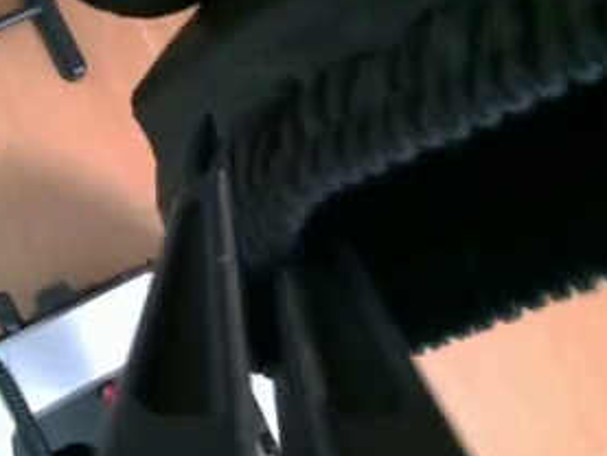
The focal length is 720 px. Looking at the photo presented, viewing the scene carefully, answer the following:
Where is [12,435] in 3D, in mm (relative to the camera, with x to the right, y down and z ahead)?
(-348, 249, 822)

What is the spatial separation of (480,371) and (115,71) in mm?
912

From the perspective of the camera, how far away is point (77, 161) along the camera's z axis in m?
1.118

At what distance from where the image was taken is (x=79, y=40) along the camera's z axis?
112.4cm

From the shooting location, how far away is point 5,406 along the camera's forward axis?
815mm

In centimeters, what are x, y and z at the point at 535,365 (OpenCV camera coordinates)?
(46.5, 27.9, 155.4)

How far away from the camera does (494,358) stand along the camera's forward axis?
1507 millimetres

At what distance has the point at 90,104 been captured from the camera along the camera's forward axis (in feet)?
3.708

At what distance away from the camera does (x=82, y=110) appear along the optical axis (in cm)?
112.4

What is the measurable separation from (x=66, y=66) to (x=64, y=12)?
0.094m

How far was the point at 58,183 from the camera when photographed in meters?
1.103

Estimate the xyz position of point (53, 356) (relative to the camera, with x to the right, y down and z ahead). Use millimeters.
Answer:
(-309, 159, 858)

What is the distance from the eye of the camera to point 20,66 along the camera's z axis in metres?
1.078

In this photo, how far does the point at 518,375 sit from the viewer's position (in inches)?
60.33
